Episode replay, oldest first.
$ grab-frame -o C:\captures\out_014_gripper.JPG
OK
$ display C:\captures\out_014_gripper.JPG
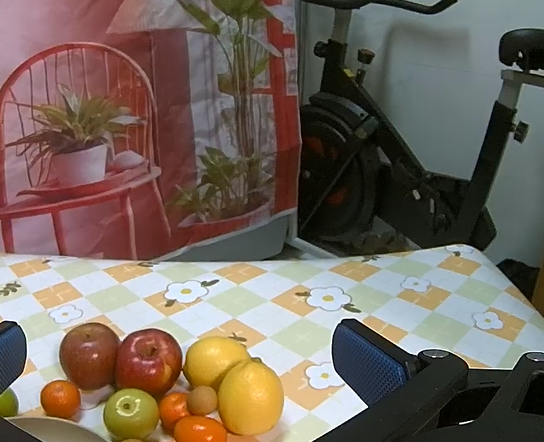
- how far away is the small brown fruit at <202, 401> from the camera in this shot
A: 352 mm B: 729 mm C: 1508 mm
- A
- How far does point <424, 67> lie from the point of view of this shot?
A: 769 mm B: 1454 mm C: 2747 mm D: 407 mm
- B
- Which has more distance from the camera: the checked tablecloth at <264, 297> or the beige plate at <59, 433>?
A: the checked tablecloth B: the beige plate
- A
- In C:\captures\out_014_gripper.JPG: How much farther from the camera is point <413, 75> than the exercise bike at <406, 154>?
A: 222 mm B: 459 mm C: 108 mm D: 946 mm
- A
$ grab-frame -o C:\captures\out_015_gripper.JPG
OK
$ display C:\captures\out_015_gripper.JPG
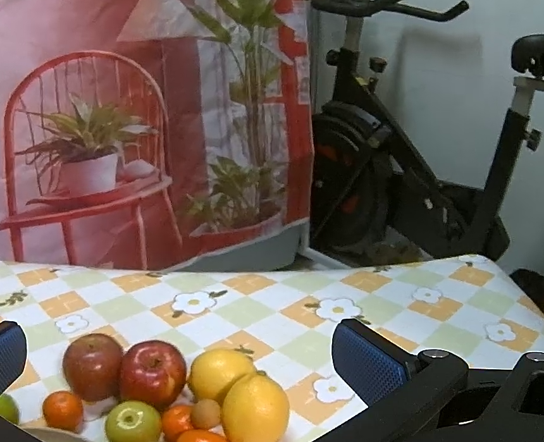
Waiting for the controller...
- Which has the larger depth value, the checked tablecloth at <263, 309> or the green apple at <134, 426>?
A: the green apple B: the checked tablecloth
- B
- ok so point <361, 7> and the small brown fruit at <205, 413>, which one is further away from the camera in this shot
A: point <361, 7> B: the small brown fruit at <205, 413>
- A
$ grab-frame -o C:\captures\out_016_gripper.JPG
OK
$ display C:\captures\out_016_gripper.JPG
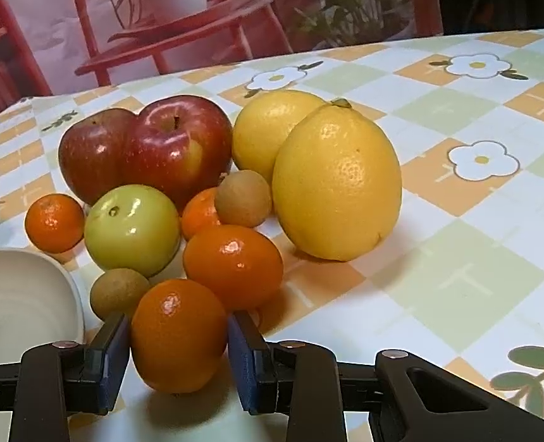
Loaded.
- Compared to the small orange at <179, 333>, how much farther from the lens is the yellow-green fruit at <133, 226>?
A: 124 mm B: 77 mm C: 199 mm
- B
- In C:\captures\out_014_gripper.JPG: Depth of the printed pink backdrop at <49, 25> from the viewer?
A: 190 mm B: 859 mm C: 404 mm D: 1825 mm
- B
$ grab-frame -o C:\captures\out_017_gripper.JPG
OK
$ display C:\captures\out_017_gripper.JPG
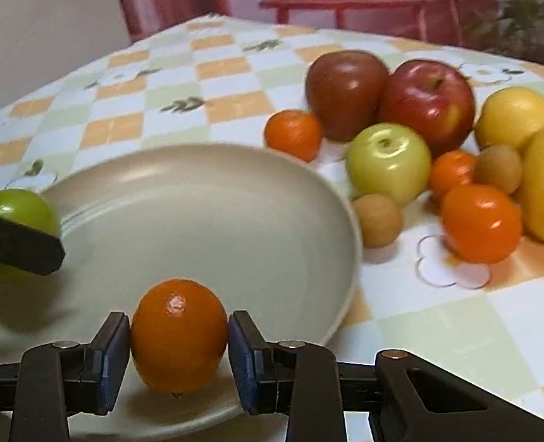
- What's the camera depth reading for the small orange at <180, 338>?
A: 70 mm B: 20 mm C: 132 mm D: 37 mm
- C
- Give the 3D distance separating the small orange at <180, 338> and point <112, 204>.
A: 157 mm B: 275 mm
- A
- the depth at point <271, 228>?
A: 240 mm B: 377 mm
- A
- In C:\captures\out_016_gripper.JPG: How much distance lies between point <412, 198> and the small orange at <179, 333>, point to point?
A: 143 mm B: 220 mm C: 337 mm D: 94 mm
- A
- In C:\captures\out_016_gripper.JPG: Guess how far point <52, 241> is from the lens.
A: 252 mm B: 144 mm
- A
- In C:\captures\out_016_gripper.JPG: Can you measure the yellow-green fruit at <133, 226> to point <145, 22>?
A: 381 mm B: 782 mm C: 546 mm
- B
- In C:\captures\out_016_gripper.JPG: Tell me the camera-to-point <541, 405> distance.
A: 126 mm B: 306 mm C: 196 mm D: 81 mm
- A
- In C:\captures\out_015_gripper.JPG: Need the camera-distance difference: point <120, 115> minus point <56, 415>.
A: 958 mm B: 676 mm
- B
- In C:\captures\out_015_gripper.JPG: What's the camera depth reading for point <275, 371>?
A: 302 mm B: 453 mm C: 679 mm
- B
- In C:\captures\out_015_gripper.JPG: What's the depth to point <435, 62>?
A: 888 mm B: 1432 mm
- B
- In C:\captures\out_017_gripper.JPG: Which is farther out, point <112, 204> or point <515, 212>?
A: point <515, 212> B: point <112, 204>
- B
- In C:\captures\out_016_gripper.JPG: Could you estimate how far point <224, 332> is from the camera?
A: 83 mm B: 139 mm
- B
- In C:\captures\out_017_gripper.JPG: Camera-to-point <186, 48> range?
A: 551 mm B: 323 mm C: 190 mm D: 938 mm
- A
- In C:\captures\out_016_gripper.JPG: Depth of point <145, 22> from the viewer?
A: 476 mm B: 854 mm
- B
